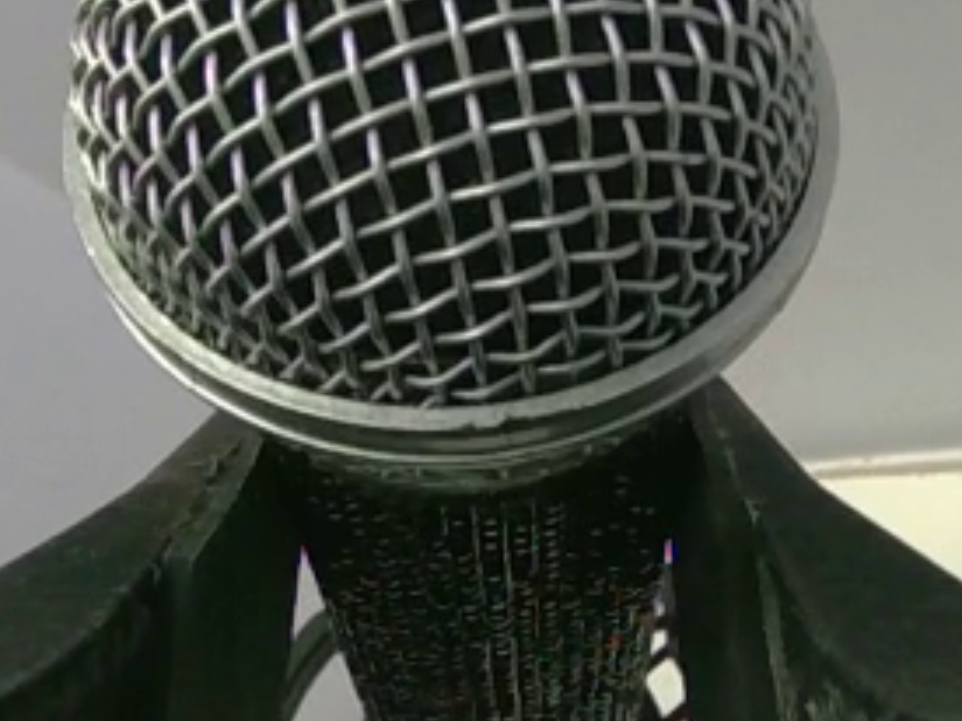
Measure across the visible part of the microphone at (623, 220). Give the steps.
Physical size ≈ 4.6 cm
Endpoints: (246, 419), (831, 111)
Size in the image = √((831 − 246)² + (419 − 111)²) = 661 px
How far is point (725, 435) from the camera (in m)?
0.120
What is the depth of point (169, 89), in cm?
8.6
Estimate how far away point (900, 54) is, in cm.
51.1
